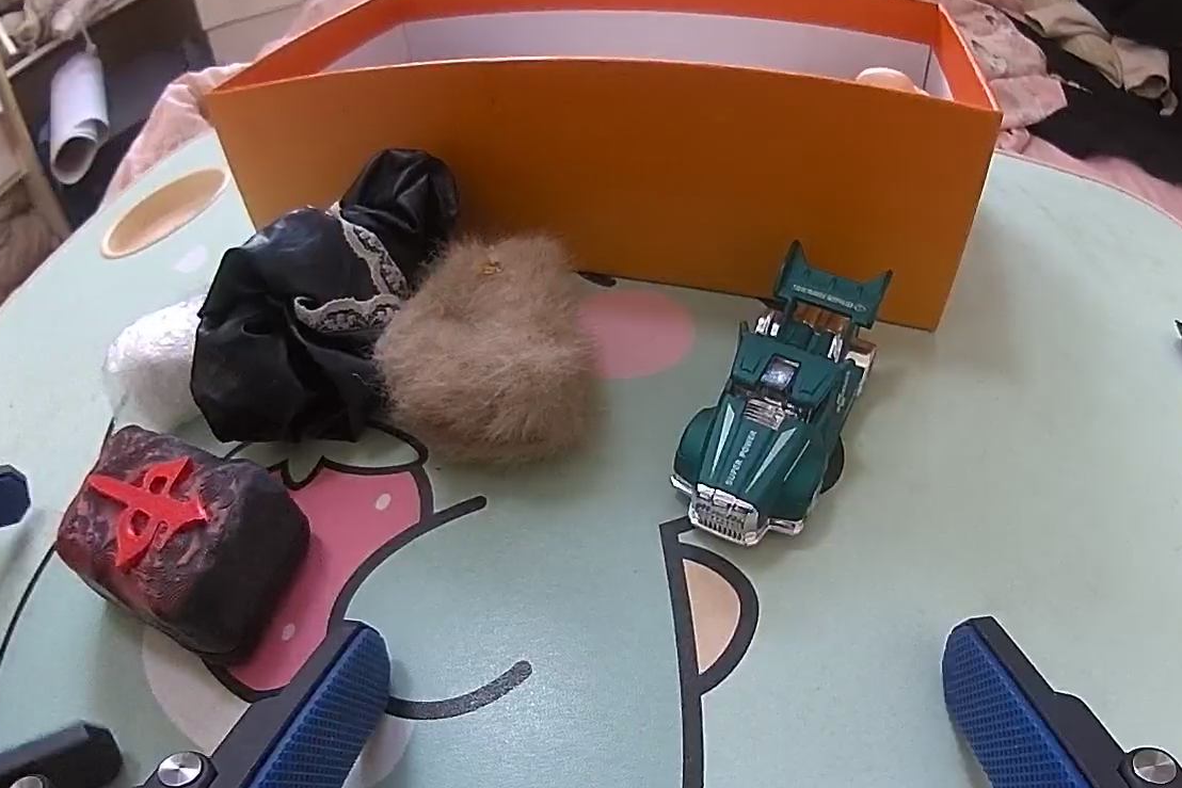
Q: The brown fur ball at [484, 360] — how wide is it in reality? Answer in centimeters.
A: 5.4 cm.
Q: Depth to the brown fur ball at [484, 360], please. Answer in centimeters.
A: 14.6 cm.
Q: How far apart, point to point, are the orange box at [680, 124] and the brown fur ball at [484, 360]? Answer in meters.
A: 0.078 m.
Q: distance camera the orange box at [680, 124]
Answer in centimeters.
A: 15.6 cm.
